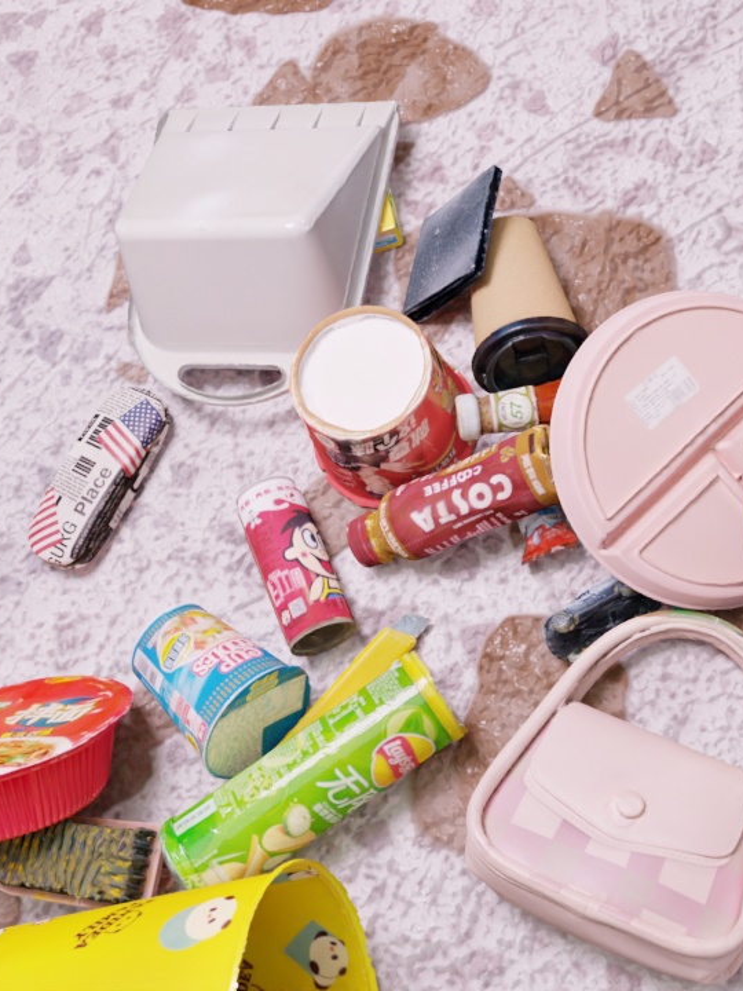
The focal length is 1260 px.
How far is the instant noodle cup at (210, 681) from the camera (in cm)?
92.4
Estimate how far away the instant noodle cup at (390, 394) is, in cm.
96.3
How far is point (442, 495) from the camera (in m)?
0.903
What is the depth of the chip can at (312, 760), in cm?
88.1
